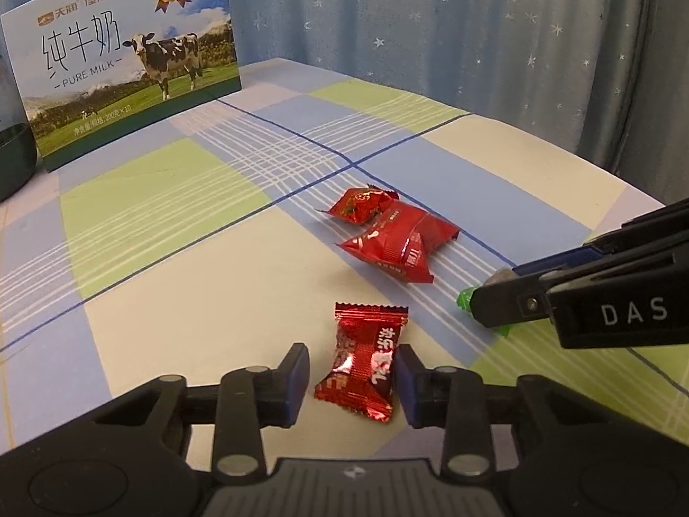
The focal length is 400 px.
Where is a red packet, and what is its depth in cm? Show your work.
Position in the image: (359, 383)
Edges: (352, 410), (369, 305)
Size in the image = √((369 − 352)² + (410 − 305)²) = 106 px
Physical size ≈ 4.4 cm
Distance = focal length × physical size / size in the image = 400 × 4.4 / 106 = 16.6 cm
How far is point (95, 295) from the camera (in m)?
0.20
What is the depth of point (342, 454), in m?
0.14
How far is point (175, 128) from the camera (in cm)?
38.7
